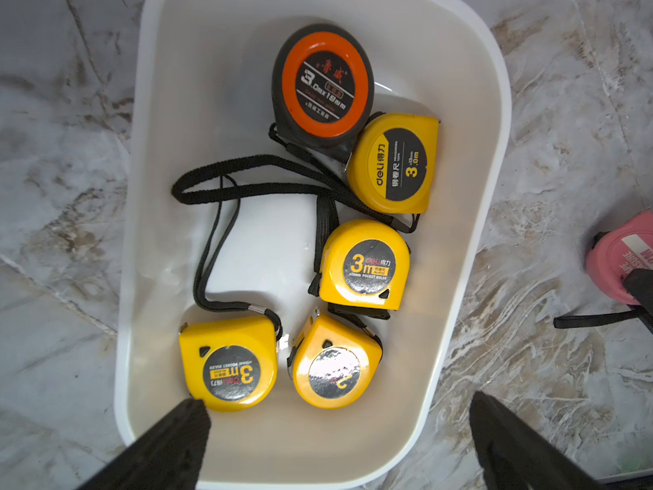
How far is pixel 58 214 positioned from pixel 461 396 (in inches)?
12.84

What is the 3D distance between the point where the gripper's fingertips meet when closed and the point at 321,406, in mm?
111

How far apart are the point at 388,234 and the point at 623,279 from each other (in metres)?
0.21

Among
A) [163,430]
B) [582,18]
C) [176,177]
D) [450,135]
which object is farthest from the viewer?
[582,18]

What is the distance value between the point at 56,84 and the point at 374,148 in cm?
18.0

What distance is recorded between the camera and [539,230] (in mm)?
220

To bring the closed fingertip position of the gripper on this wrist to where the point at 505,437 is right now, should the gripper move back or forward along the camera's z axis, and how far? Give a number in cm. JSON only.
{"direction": "back", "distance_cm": 2.2}

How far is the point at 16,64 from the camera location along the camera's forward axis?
15.9 cm

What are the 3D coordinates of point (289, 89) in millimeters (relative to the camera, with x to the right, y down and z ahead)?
(-18, -73, 142)

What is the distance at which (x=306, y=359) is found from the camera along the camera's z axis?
0.18 meters

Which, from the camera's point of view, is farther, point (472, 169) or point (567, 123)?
point (567, 123)

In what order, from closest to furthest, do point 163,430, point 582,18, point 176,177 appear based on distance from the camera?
point 163,430 < point 176,177 < point 582,18

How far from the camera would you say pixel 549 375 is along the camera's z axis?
25.0 cm

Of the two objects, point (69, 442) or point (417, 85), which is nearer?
point (417, 85)

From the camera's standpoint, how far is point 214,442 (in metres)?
0.16

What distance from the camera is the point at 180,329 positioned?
0.18 m

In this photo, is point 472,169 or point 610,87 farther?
point 610,87

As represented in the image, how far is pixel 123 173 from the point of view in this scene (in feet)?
0.57

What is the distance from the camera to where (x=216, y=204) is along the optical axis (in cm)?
18.3

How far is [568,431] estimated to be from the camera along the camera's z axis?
0.27 m

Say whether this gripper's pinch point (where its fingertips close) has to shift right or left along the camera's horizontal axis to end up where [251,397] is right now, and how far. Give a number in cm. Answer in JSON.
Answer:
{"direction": "left", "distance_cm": 5.4}

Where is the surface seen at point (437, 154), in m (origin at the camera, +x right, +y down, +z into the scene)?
(0.073, -0.055, 0.177)

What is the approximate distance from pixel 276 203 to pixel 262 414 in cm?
13.5

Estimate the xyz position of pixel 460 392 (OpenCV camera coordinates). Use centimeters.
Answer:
(12.2, 12.5, 23.9)

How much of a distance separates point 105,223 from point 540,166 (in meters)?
0.31

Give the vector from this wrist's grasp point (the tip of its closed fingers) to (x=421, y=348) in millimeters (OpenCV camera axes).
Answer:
(55, 7, 74)

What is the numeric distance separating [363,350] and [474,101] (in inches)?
6.21
